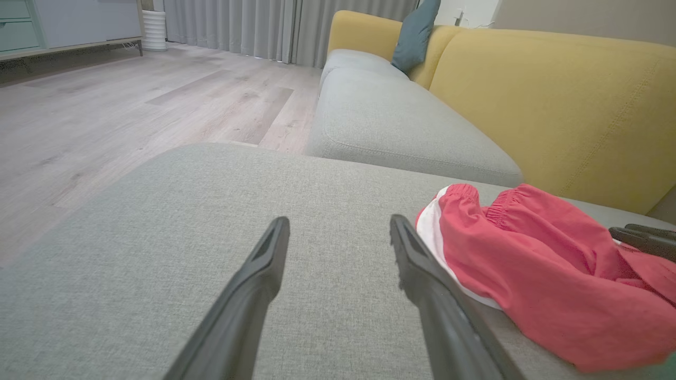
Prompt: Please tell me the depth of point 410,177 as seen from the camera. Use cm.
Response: Maybe 42.3 centimetres.

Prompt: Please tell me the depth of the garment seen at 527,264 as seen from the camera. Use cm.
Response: Maybe 18.7 centimetres.

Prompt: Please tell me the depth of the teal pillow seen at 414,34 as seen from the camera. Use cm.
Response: Maybe 162.2 centimetres.

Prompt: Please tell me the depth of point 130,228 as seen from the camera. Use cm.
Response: Maybe 24.0 centimetres.

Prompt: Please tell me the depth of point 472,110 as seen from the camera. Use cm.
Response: Maybe 101.4 centimetres.

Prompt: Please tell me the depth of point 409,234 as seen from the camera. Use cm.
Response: Maybe 9.1 centimetres.

